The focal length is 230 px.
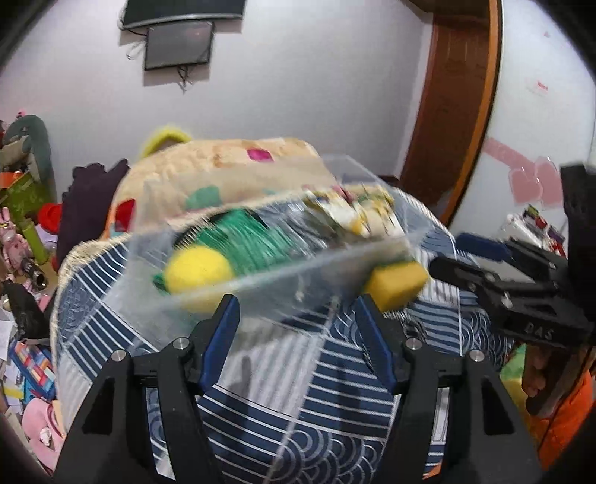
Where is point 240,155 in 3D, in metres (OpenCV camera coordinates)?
(-0.184, -0.273, 0.682)

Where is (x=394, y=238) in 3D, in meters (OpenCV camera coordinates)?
(0.075, -0.002, 0.169)

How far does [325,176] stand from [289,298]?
0.639ft

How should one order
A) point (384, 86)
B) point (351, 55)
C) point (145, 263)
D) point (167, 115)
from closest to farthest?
point (145, 263), point (167, 115), point (351, 55), point (384, 86)

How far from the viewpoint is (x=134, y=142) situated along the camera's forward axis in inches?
41.76

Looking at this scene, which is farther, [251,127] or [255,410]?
[251,127]

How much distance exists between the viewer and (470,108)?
50.47 inches

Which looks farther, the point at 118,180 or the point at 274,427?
the point at 118,180

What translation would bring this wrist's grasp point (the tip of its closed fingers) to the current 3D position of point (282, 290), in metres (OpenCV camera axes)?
(-0.010, -0.002, 0.020)

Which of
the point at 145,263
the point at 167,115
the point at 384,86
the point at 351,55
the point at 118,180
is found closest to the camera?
the point at 145,263

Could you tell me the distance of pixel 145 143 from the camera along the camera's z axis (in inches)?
43.29

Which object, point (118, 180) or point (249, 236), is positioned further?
point (118, 180)

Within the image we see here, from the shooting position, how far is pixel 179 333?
0.139 meters

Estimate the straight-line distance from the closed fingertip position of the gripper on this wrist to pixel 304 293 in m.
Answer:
0.038

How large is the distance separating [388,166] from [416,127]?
536 millimetres

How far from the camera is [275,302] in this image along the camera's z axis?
15.9 cm

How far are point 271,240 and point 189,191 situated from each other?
128mm

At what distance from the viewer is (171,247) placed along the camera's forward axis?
22.9cm

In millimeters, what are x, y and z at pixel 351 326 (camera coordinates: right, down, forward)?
(46, 75, 188)

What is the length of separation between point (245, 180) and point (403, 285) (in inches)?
8.07

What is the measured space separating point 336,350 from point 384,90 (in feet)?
7.052

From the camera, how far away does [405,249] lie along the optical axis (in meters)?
0.191

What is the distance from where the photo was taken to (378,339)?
0.083m

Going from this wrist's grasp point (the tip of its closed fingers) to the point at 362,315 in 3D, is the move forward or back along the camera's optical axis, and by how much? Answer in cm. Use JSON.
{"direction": "back", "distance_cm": 2.7}

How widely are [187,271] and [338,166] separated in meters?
0.238

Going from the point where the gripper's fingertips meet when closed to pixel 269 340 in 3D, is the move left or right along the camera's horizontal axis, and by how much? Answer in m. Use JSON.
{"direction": "left", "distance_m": 0.023}

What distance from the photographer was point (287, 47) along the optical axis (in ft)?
3.626
